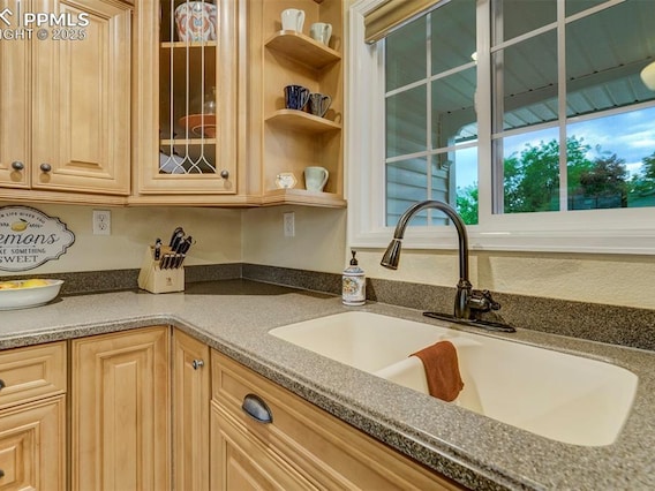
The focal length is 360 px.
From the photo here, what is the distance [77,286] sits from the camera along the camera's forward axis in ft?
5.01

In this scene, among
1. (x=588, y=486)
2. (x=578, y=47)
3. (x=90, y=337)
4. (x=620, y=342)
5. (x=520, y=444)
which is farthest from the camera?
(x=578, y=47)

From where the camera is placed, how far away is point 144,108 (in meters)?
1.40

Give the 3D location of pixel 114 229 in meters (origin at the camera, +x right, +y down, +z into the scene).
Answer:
(-1.00, -0.07, 1.65)

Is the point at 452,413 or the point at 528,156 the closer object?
the point at 452,413

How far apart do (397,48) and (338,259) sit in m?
0.93

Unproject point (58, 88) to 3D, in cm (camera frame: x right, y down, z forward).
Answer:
(-95, -55, 123)

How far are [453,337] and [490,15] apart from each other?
1048mm

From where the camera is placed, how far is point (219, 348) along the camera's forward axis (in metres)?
0.90

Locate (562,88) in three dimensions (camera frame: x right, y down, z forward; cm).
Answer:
(68, -45, 107)

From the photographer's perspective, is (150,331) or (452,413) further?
(150,331)

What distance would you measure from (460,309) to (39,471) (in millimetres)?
1258

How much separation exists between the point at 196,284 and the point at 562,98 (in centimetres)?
169

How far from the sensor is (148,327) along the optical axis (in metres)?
1.14

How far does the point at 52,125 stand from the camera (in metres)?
1.23

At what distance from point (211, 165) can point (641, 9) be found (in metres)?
1.49

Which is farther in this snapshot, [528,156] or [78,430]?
[528,156]

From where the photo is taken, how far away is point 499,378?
0.92 m

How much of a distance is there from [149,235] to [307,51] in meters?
1.13

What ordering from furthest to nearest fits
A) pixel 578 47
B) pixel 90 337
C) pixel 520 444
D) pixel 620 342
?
pixel 578 47 → pixel 90 337 → pixel 620 342 → pixel 520 444

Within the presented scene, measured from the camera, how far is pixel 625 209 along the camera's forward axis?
929 millimetres

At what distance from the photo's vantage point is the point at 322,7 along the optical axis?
165cm

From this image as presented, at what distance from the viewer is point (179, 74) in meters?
1.45
